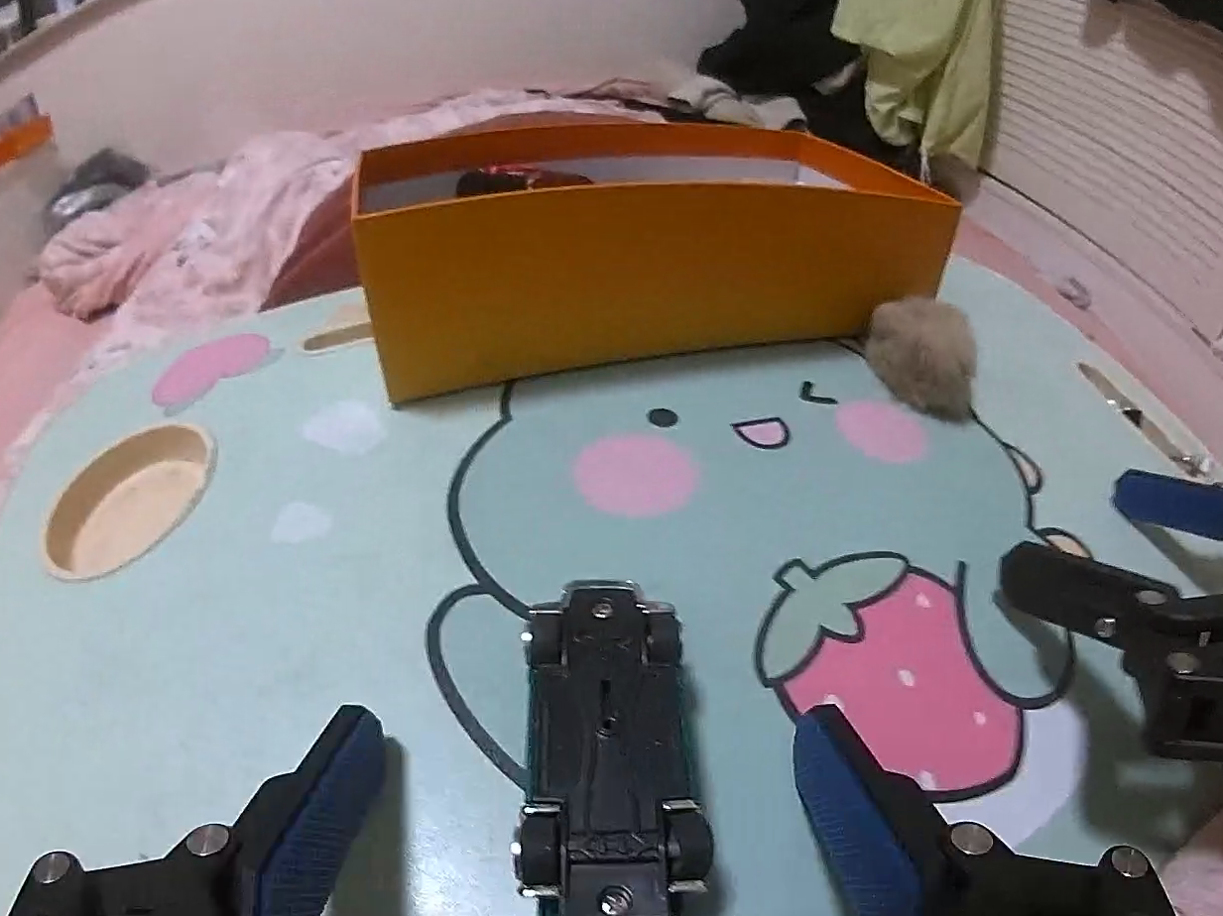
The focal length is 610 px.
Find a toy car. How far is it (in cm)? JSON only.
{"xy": [615, 835], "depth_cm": 8.4}
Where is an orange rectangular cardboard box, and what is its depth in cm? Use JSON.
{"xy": [697, 235], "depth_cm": 17.4}
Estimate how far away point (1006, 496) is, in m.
0.169
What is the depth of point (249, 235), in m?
0.523
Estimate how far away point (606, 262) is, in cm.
17.4
